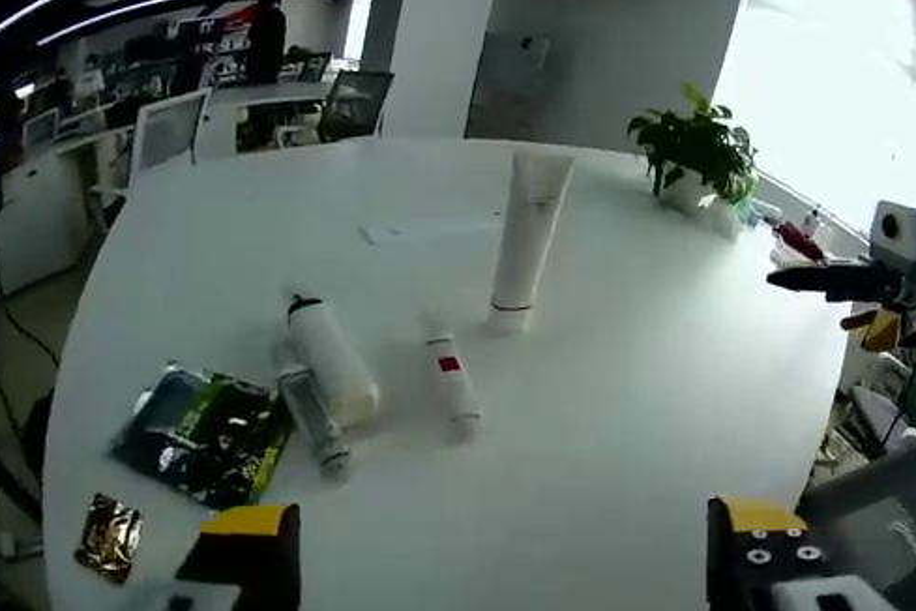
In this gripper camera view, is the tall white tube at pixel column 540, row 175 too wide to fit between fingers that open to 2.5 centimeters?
Yes.
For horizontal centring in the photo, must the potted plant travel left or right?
Left.
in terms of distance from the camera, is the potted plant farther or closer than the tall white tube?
Farther.
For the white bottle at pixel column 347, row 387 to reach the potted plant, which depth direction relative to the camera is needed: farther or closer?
Farther.
